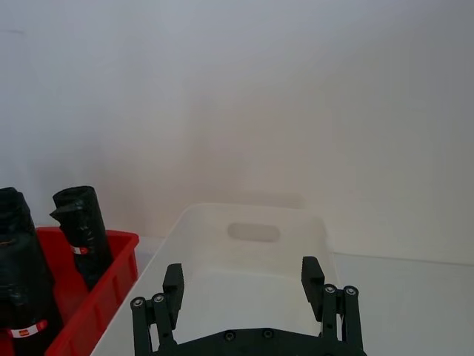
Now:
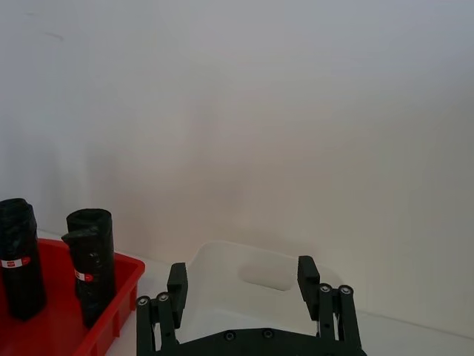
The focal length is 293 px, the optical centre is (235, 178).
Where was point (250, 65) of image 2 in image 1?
[205, 30]
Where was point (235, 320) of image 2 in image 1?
[231, 277]
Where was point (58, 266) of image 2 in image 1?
[60, 251]
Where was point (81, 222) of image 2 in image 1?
[66, 198]
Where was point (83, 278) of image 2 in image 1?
[79, 252]
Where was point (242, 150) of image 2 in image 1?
[213, 116]
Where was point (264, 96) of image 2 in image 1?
[223, 58]
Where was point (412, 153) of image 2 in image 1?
[373, 90]
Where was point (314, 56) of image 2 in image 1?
[262, 10]
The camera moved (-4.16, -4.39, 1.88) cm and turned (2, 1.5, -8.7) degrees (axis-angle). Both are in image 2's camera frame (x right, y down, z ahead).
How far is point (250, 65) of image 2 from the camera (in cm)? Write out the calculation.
In image 1: (205, 30)
Lens distortion: small
Without the rotation = (205, 30) rotated by (-2, -1.5, 8.7) degrees = (219, 39)
Disparity in x = 219 - 250 = -31 px
Pixels from centre = 219 - 235 = -16 px
Depth = (focal length · move right - pixels from centre · move ahead) / disparity = (293 · (-4.16) - (-16) · 1.88) / (-31) = (-1218.88 - (-30.08)) / (-31) = -1188.8 / (-31) = 38.3 cm
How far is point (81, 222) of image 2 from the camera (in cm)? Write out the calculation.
In image 1: (66, 198)
Lens distortion: small
Without the rotation = (66, 198) rotated by (-2, -1.5, 8.7) degrees = (53, 182)
Disparity in y = 182 - 222 = -40 px
Pixels from centre = 182 - 178 = 4 px
Depth = (focal length · move down - pixels from centre · move ahead) / disparity = (293 · (-4.39) - 4 · 1.88) / (-40) = (-1286.27 - 7.52) / (-40) = -1293.79 / (-40) = 32.3 cm
